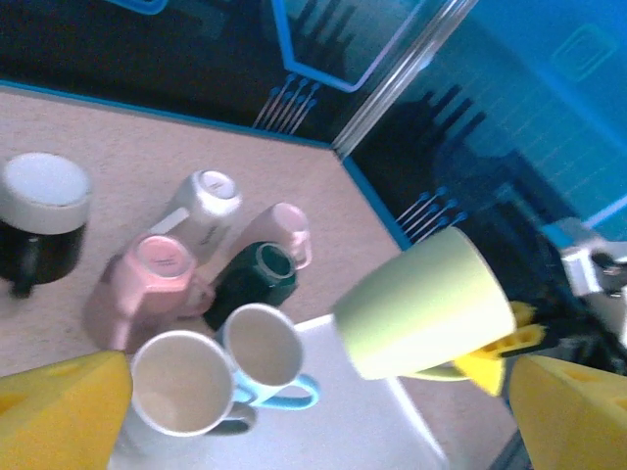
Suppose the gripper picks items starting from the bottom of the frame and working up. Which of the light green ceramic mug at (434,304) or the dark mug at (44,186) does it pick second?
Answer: The dark mug.
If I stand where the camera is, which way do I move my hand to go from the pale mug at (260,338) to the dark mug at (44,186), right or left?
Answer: Left.
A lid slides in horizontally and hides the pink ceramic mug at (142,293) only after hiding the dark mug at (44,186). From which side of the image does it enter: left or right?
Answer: Left.
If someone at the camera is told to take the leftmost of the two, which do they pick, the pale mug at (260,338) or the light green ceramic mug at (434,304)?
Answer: The pale mug.
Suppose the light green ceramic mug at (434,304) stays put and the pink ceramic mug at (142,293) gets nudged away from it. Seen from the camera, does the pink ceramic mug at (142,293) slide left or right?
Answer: Left.
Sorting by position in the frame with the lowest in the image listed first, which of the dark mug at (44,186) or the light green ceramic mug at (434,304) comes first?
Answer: The light green ceramic mug.
